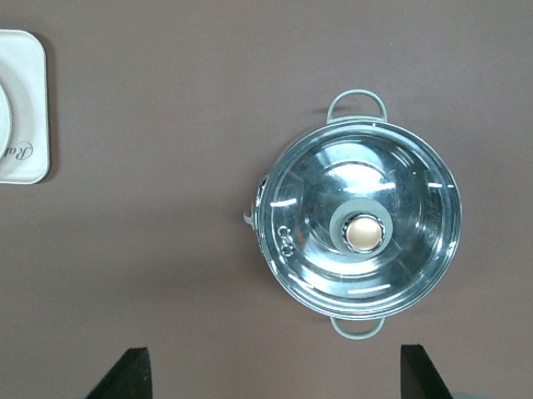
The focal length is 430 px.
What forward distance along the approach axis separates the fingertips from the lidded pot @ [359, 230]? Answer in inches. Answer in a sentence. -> Along where the gripper points, the separation between its tips and the lidded pot is 11.7 inches.
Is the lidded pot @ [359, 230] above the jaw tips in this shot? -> Yes.
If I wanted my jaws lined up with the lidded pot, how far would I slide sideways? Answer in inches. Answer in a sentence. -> Measured sideways from the fingers, the position of the lidded pot is 2.9 inches right.
